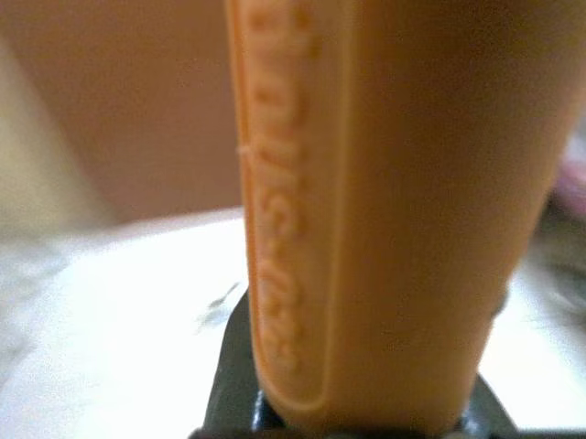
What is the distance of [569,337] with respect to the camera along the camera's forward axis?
32.71 inches

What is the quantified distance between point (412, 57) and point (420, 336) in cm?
3.6

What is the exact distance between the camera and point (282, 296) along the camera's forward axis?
5.6cm

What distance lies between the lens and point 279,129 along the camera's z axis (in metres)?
0.047

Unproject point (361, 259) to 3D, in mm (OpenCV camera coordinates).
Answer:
(8, 5, 48)

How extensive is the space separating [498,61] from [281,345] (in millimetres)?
49

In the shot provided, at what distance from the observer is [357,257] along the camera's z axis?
48 millimetres

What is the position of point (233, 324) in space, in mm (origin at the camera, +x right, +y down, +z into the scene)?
(-13, 22, 76)

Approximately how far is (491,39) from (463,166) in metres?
0.013

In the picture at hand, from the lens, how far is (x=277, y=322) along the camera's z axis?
0.059m

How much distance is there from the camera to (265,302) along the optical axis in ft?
0.195

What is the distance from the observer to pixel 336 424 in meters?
0.061

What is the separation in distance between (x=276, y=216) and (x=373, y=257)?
0.014 metres

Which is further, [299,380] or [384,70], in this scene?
[299,380]

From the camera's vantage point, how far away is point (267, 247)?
5.5 cm

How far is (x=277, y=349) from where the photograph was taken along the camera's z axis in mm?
61

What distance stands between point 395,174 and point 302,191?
0.012 meters

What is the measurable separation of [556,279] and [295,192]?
103.2 centimetres

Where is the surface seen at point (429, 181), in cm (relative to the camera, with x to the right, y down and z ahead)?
(1.5, -0.4, 4.2)
